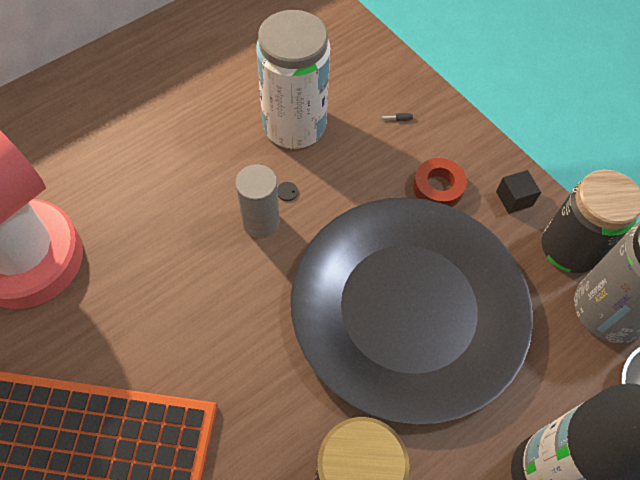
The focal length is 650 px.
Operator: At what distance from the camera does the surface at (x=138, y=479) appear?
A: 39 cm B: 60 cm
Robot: B
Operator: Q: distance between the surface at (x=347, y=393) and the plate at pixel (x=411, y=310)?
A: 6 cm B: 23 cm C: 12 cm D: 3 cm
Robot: C
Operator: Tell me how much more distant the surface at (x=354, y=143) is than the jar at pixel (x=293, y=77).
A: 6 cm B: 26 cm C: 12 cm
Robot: C
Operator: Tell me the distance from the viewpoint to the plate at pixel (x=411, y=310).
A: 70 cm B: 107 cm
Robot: A
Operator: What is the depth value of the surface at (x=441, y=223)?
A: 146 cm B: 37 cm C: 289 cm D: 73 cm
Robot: D
